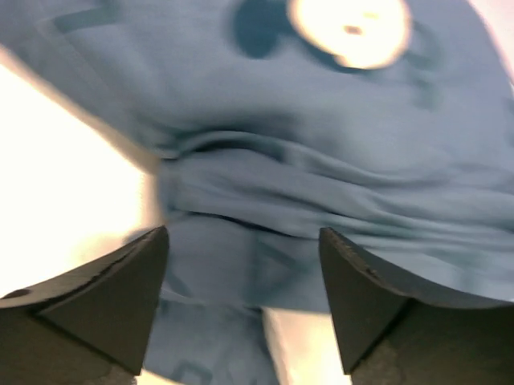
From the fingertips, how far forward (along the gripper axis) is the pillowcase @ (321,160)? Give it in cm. 5.6 cm
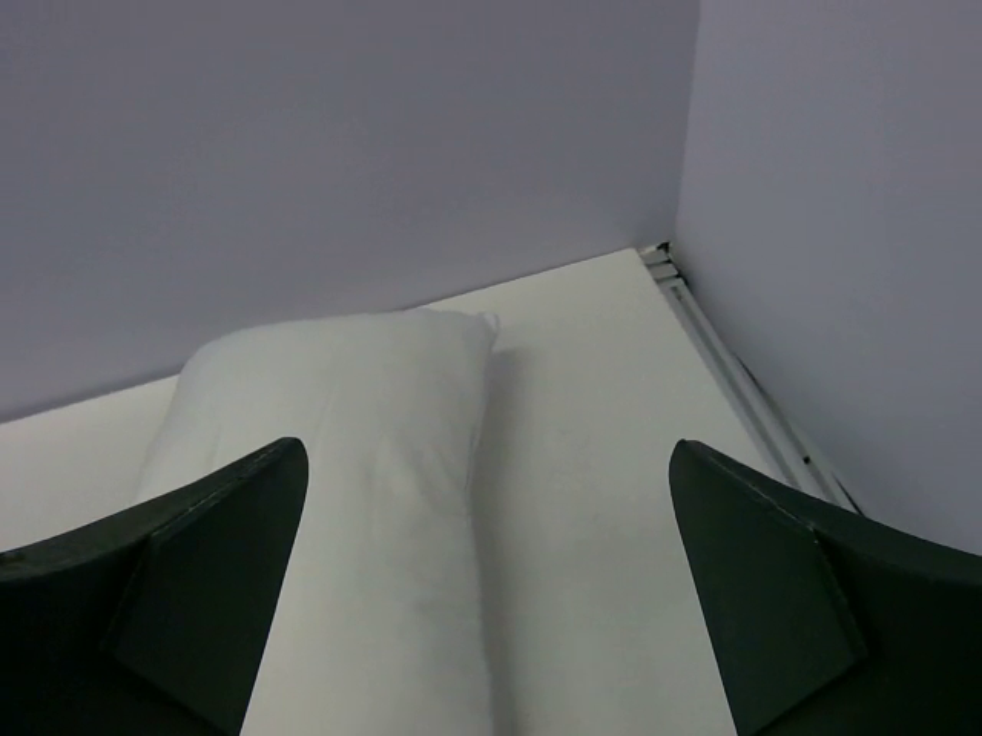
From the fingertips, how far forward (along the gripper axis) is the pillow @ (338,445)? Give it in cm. 17.2 cm
